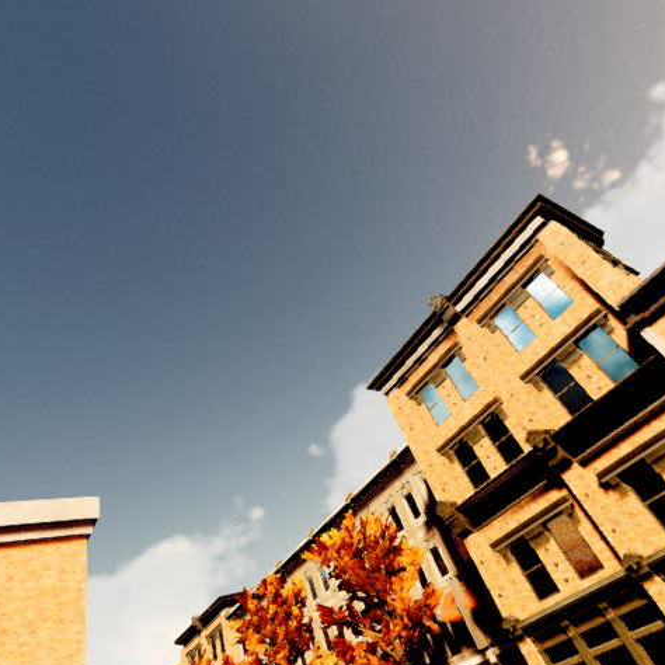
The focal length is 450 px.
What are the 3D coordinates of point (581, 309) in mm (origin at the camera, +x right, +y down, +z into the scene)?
(8772, -845, 16051)

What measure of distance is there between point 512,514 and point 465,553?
7340 mm

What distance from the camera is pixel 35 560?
11.7 meters

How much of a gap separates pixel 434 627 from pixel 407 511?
5.54 m

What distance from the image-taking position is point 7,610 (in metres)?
10.7

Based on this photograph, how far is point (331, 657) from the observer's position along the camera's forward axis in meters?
24.7

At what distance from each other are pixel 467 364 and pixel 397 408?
4.32 m

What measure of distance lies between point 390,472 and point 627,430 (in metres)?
15.1

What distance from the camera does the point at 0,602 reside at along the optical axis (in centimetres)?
1078

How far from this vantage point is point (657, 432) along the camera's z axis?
13.7 meters

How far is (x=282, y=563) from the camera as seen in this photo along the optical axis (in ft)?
111

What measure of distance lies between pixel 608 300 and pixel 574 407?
3.82 metres

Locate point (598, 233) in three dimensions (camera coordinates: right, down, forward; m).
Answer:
(11.83, -4.44, 20.14)

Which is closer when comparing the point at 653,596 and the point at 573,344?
the point at 653,596

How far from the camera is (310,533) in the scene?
105 feet

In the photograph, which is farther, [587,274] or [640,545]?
[587,274]

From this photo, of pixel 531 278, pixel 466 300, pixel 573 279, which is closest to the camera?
pixel 573 279

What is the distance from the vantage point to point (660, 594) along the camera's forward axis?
1315 cm

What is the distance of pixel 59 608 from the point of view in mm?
11307

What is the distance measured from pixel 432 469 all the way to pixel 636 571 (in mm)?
7749

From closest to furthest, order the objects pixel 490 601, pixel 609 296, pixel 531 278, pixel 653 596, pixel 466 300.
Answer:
1. pixel 653 596
2. pixel 609 296
3. pixel 531 278
4. pixel 466 300
5. pixel 490 601

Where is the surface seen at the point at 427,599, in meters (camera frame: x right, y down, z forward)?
(3.78, 10.65, 18.57)

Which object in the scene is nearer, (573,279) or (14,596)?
(14,596)
